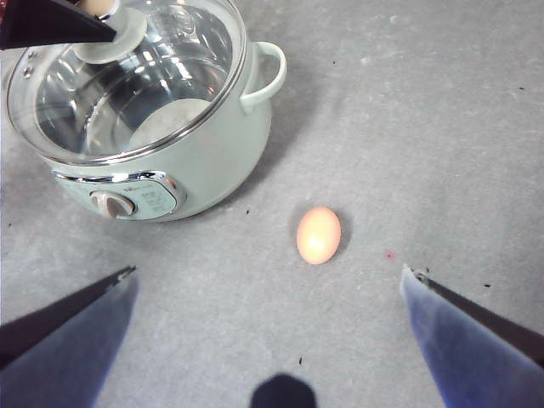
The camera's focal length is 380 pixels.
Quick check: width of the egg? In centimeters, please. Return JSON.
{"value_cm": 4.4}

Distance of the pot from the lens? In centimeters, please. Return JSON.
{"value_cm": 36.4}

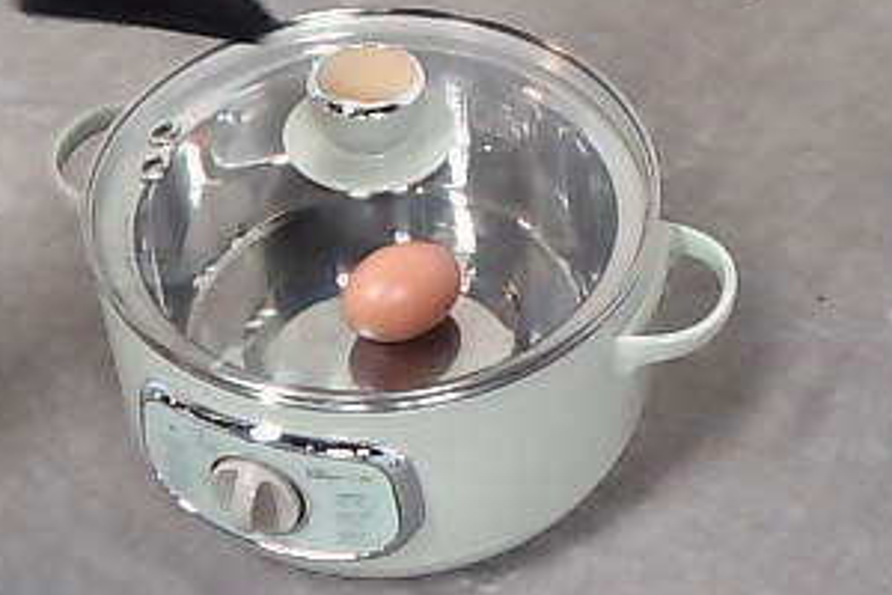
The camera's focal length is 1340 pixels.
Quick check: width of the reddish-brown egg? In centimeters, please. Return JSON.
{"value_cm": 5.2}

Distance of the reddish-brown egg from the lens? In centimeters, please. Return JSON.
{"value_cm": 59.3}

